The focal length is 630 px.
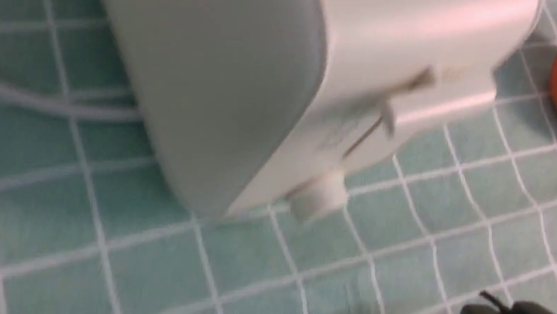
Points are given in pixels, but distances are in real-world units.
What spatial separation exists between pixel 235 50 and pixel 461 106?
85 millimetres

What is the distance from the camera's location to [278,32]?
0.701 ft

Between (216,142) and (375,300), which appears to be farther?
(375,300)

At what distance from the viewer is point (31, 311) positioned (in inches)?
11.22

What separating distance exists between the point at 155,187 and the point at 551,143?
0.30 meters

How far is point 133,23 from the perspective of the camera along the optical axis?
292 millimetres

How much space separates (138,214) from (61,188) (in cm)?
4.0

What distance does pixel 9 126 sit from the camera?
1.006 ft

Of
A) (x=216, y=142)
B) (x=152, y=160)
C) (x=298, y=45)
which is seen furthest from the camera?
(x=152, y=160)

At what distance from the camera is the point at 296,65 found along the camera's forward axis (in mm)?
213

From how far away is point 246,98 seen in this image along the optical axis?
23.8 cm

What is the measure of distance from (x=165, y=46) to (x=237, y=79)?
5.1 cm

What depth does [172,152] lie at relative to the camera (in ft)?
0.97

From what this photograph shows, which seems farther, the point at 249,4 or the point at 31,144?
the point at 31,144

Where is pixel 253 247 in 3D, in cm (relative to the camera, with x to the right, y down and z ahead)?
(-1.3, 4.9, 34.0)

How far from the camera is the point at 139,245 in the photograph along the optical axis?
0.32m

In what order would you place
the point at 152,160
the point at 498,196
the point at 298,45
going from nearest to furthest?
the point at 298,45, the point at 152,160, the point at 498,196

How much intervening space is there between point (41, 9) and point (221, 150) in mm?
139

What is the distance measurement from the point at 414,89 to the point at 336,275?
15.4cm

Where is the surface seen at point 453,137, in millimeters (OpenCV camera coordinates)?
(116, -13, 428)

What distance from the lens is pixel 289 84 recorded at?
0.22m

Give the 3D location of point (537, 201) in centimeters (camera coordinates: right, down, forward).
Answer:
(17.6, 3.0, 44.0)
